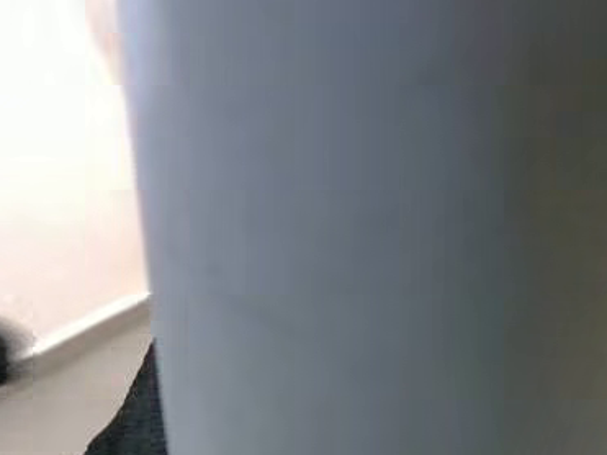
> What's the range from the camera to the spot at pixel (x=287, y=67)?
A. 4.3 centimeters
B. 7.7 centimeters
A
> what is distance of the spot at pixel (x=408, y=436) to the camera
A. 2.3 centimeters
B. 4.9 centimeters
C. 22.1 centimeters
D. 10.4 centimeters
B
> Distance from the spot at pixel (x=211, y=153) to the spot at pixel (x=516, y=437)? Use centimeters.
3.1 centimeters
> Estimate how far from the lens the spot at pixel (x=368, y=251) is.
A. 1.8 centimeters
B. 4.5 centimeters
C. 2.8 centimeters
B
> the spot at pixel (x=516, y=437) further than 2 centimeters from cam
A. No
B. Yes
B
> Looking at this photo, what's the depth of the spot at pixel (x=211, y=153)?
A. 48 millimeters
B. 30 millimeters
A
